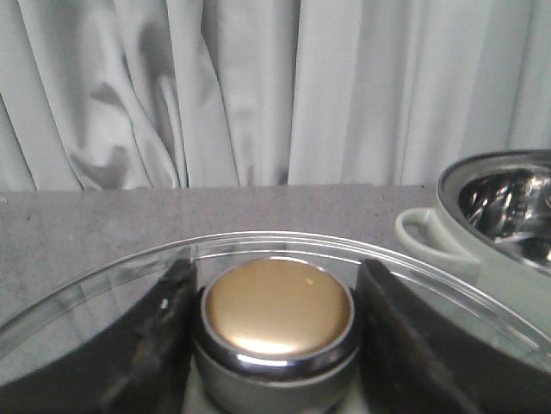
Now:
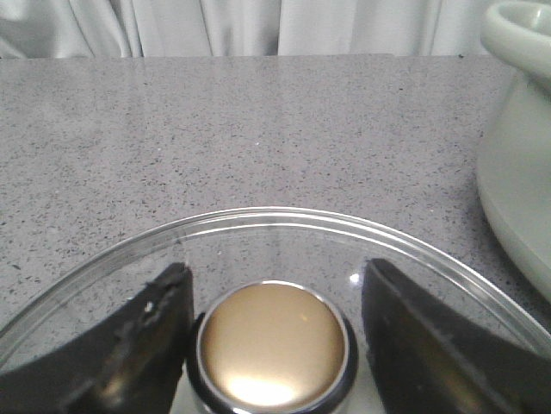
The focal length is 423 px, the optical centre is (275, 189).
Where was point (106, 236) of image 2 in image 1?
hidden
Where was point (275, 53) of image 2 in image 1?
[285, 184]
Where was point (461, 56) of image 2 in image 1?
[422, 186]
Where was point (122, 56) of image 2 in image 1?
[173, 187]
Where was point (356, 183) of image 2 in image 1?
hidden
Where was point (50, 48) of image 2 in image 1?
[121, 183]
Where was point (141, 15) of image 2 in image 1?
[190, 160]
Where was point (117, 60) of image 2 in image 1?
[169, 190]
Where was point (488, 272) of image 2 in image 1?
hidden
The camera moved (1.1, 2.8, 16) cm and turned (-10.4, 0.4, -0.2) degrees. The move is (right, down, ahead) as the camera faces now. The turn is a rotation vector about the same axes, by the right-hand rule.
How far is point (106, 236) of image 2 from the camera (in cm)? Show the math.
Same point in image 1: hidden, so can't triangulate
Depth ≈ 24.1 cm
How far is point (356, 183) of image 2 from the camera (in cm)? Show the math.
Same point in image 1: hidden, so can't triangulate
Depth ≈ 28.4 cm
